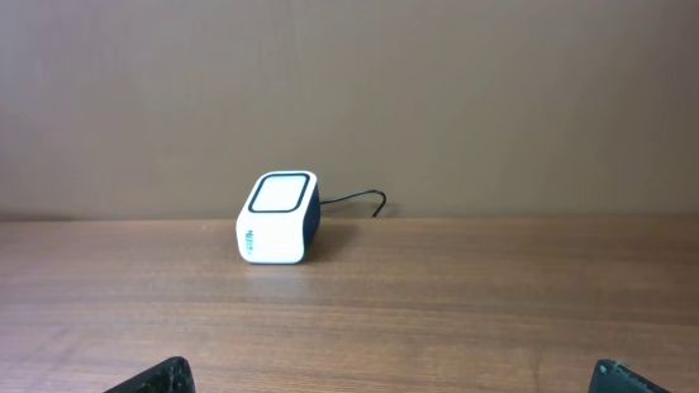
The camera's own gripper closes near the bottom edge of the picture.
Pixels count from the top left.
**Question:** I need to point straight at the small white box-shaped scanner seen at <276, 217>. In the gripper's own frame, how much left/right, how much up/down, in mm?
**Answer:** left 146 millimetres, then down 132 millimetres

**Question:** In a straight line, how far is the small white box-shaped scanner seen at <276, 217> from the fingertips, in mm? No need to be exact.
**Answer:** 446 millimetres

